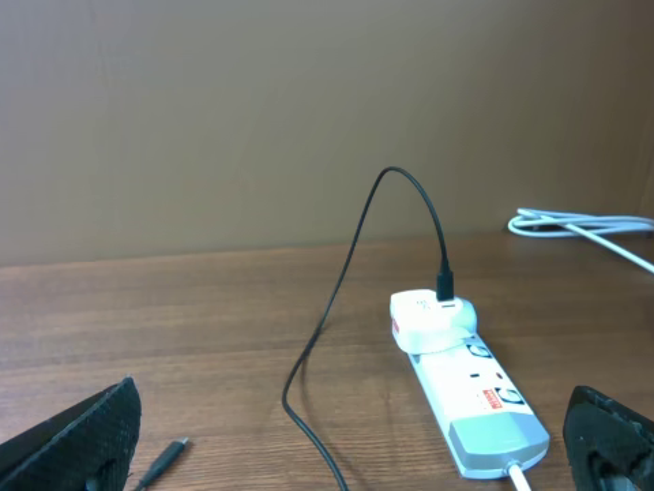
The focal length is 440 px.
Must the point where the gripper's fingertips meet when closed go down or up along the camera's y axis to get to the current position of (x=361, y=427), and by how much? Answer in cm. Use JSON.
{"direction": "down", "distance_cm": 10.2}

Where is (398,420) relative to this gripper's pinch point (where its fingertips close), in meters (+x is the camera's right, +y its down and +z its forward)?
(0.050, 0.099, 0.239)

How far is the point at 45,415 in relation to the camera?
0.364 m

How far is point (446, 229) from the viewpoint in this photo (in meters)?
0.652

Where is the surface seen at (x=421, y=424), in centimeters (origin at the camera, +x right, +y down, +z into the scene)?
(7.2, 13.5, 32.8)

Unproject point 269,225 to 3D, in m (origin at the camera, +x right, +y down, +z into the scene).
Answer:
(-0.081, -0.028, 0.633)

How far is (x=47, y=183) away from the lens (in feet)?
1.936

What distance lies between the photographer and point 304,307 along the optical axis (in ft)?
1.609

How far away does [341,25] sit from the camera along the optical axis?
0.533 metres

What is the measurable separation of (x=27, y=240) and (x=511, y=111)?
0.681 m

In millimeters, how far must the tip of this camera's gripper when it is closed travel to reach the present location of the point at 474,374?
275

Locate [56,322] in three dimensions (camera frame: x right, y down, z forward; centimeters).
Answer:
(-29.1, 8.3, 49.2)

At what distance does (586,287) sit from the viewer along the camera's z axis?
491mm

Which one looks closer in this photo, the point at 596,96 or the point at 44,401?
the point at 44,401

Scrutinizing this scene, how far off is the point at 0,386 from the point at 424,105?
0.546m

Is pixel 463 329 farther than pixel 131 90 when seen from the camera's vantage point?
No

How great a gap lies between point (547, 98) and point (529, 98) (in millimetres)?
26

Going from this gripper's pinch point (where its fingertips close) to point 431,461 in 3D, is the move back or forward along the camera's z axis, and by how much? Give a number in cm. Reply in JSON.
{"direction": "forward", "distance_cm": 20.4}

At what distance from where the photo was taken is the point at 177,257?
62.6 centimetres

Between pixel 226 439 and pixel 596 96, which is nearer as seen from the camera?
pixel 226 439

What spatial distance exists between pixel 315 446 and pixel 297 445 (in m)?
0.013

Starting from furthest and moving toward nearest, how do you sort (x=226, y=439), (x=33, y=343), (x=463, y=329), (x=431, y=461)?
(x=33, y=343) > (x=463, y=329) > (x=226, y=439) > (x=431, y=461)

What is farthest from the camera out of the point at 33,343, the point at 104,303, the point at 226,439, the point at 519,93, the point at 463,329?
the point at 519,93

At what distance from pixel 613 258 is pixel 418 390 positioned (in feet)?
1.217

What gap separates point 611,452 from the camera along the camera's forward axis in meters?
0.076

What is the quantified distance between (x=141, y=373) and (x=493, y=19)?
563 mm

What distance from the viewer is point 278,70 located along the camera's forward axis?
1.804ft
